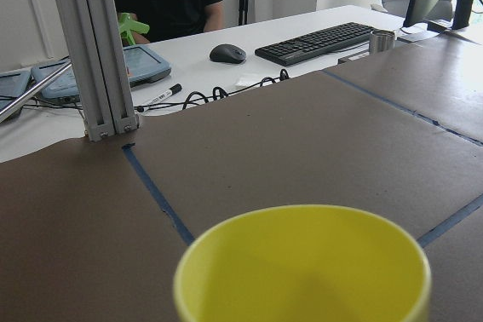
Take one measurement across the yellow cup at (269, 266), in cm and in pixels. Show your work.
True size ~ 8.0 cm
Opposite edges: (178, 266), (428, 266)
Size in the image = 428 - 178 = 250 px
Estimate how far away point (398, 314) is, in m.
0.13
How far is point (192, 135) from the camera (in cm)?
57.0
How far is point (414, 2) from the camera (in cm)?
88.2
